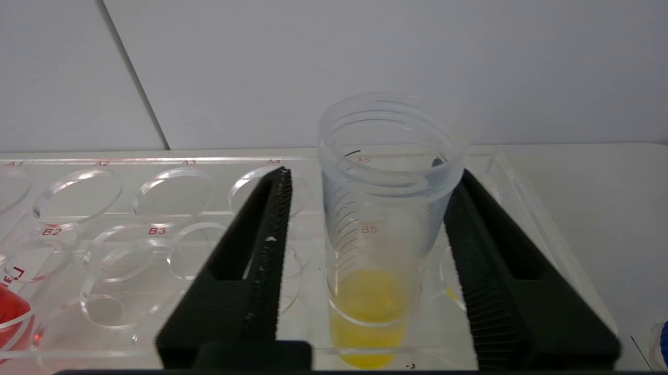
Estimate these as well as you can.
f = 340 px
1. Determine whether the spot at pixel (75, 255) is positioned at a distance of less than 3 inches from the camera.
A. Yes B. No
B.
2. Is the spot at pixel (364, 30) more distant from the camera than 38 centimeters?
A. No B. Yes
A.
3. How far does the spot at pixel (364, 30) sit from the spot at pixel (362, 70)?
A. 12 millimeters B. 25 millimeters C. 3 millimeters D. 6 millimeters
B.
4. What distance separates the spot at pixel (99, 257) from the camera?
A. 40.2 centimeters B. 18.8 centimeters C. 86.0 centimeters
B.
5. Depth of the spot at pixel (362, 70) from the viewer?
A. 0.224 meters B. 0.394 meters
A.
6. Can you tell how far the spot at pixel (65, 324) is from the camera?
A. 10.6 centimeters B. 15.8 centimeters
B.
